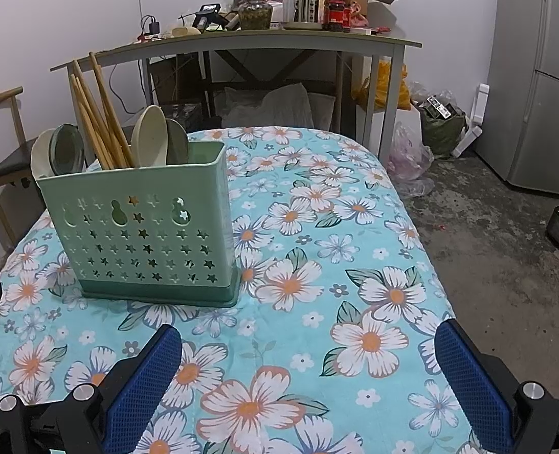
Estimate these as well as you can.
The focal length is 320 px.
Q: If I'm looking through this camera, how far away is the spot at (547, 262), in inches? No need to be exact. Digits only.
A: 40
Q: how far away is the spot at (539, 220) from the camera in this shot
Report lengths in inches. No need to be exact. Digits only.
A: 50
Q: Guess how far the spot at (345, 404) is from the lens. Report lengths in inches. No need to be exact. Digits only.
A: 8
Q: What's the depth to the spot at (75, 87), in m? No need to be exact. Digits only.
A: 0.24
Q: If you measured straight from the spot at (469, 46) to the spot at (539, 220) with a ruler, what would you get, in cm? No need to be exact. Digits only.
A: 128
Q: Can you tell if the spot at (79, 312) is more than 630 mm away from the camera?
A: No
